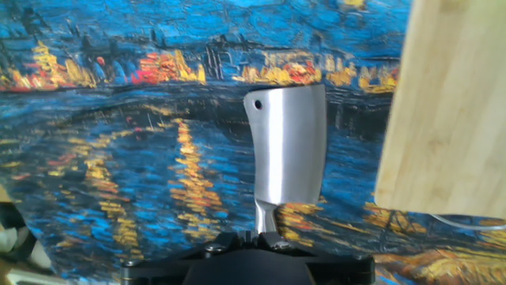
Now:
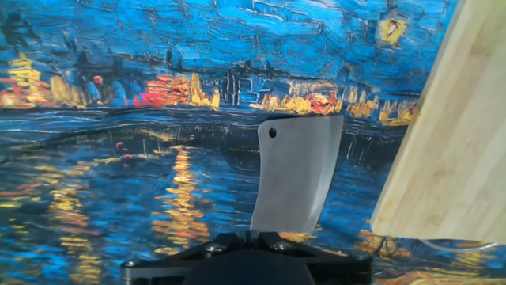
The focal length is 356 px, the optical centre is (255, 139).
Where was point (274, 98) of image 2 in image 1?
[253, 70]
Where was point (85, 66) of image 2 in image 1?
[89, 49]
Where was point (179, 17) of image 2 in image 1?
out of view
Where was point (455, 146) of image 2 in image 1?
[448, 112]
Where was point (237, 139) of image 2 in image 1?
[227, 112]
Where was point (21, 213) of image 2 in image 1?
[66, 180]
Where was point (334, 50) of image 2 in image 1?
[300, 18]
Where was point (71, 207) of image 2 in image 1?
[103, 176]
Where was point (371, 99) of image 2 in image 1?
[348, 66]
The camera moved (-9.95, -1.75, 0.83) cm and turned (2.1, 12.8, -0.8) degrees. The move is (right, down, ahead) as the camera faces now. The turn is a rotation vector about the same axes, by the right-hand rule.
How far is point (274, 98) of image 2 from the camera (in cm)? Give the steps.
In image 1: (253, 70)
Lens distortion: small
Without the rotation = (253, 70) rotated by (-2.1, -12.8, 0.8) degrees = (173, 81)
Shift in x = 173 − 274 = -101 px
Pixels from centre = 173 − 255 = -82 px
Depth = (focal length × move right − pixels from centre × move ahead) / shift = (356 × (-9.95) − (-82) × 0.83) / (-101) = (-3542.2 − (-68.06)) / (-101) = -3474.14 / (-101) = 34.4 cm
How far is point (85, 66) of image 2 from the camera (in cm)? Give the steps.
In image 1: (89, 49)
Lens distortion: small
Without the rotation = (89, 49) rotated by (-2.1, -12.8, 0.8) degrees = (-17, 48)
Shift in x = -17 − 85 = -102 px
Pixels from centre = -17 − 255 = -272 px
Depth = (focal length × move right − pixels from centre × move ahead) / shift = (356 × (-9.95) − (-272) × 0.83) / (-102) = (-3542.2 − (-225.76)) / (-102) = -3316.44 / (-102) = 32.5 cm
